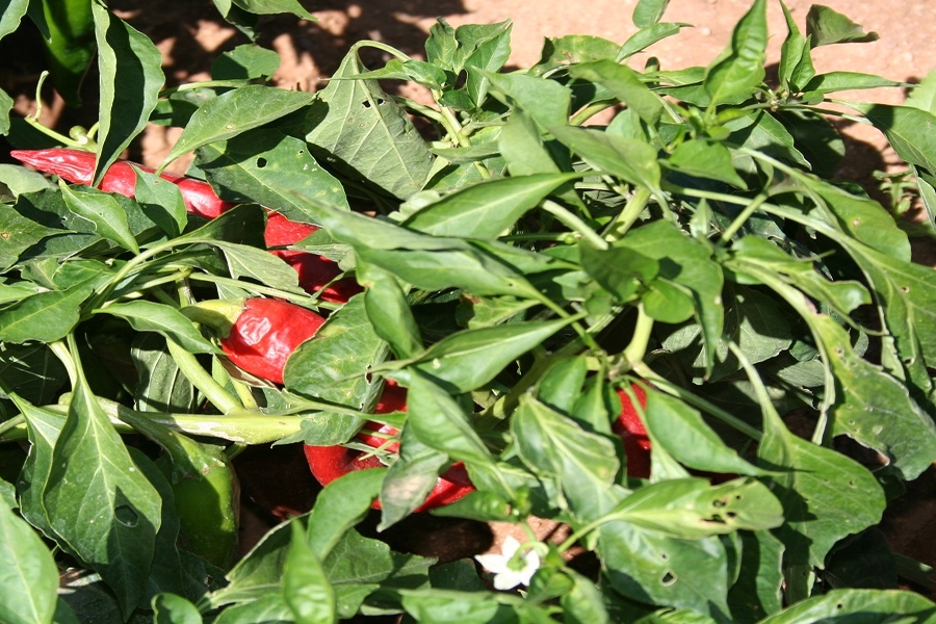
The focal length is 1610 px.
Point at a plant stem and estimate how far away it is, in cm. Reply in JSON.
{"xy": [202, 380], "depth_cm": 70.3}
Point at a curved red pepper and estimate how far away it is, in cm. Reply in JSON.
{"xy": [205, 208], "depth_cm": 79.2}
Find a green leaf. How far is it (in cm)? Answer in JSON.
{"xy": [101, 499], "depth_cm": 64.0}
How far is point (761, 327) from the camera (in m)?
0.656
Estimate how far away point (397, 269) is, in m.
0.549
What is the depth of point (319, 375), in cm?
63.9
